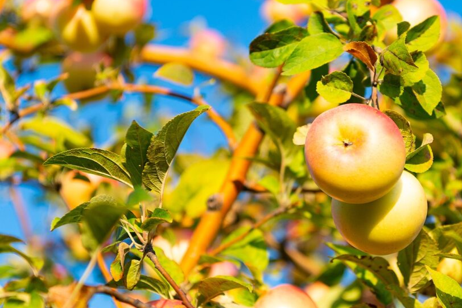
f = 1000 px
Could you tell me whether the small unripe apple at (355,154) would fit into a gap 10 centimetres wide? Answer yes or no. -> Yes
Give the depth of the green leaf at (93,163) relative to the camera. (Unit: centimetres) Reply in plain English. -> The depth at the green leaf at (93,163) is 65.4 centimetres.
